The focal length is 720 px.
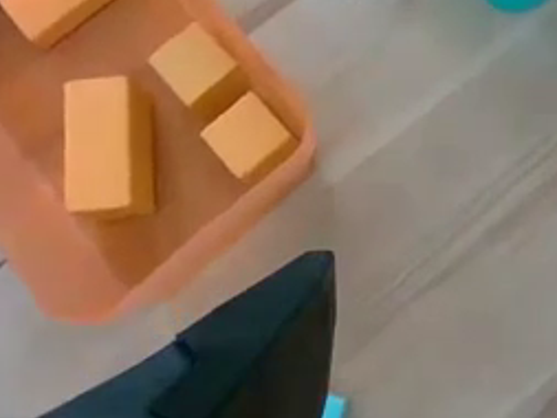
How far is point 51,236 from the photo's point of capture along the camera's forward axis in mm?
357

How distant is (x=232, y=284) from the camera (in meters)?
0.348

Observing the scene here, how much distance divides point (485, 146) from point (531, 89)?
3.7 centimetres

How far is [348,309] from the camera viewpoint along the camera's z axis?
1.096ft

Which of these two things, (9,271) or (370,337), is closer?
(370,337)

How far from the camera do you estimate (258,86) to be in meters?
0.332

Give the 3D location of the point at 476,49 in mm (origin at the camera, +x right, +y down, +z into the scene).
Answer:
(98, -79, 339)

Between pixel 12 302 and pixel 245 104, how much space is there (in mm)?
146

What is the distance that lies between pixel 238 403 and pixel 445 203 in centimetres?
27.4

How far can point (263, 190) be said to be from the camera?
29.2 cm

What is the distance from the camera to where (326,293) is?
98 mm

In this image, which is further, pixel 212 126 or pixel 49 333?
pixel 49 333

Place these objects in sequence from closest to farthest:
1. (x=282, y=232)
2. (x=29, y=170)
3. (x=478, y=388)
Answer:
(x=478, y=388), (x=282, y=232), (x=29, y=170)

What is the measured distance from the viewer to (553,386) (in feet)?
1.016

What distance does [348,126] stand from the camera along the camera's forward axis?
34.7 cm

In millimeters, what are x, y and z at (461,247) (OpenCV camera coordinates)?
(86, 18, 327)

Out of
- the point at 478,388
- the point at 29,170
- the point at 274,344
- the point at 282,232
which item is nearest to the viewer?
the point at 274,344

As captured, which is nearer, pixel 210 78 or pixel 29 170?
pixel 210 78

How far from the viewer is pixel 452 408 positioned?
318 mm

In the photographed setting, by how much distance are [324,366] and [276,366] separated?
0.021m

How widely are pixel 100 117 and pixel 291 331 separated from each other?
0.271 metres

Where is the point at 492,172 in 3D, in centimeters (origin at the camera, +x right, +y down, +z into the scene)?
(10.2, -1.7, 32.9)

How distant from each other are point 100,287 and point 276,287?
0.271 m
